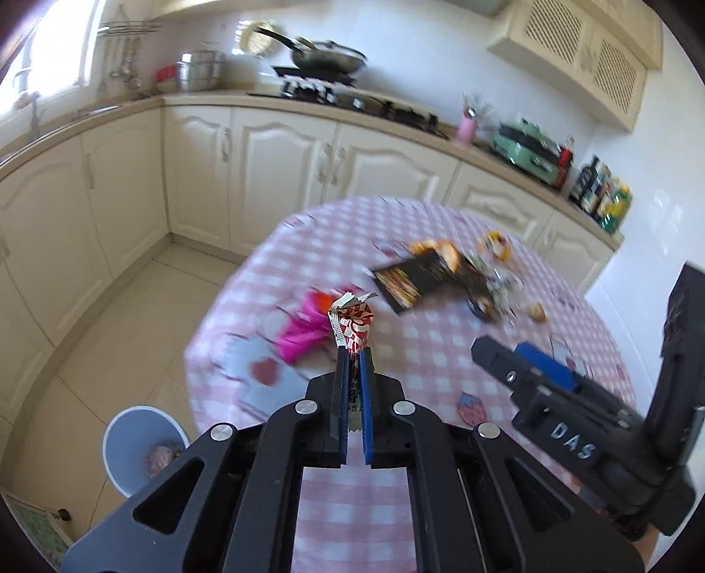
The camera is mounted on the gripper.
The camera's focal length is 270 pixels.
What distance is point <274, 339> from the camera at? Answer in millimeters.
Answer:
187 mm.
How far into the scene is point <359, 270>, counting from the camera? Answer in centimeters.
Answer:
27.2 cm.
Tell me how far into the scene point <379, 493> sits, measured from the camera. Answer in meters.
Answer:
0.123 m.
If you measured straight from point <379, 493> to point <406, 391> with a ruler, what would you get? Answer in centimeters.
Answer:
7.7 cm.
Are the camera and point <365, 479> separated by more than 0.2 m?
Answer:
No.
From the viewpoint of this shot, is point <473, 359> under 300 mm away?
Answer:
Yes.
